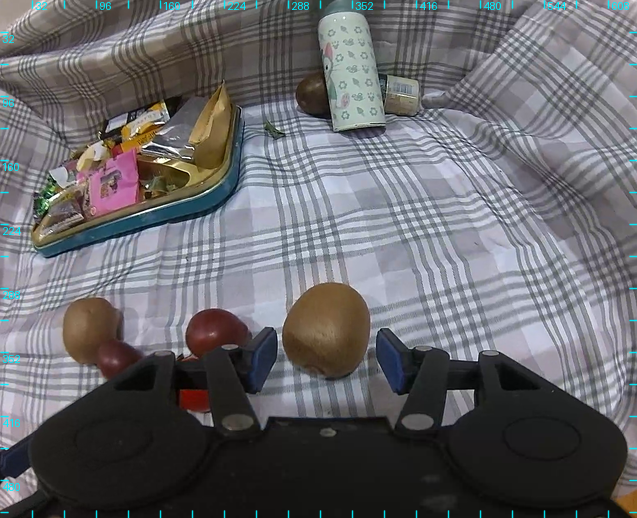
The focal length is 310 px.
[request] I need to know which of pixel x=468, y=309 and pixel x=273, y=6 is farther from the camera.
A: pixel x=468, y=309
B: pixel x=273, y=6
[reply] B: pixel x=273, y=6
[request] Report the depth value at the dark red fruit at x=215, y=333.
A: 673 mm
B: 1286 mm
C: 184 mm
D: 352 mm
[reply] C: 184 mm
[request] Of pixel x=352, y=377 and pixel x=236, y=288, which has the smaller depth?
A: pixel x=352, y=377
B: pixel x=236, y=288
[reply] A: pixel x=352, y=377
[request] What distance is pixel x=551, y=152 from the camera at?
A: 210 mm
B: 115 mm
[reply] A: 210 mm
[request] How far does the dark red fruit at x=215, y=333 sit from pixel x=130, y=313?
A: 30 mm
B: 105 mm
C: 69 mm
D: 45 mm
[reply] B: 105 mm
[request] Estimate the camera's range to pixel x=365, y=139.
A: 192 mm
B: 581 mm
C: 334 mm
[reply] C: 334 mm
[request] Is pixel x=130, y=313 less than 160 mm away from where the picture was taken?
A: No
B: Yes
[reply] A: No
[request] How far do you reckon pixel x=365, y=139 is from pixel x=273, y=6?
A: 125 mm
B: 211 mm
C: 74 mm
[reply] B: 211 mm
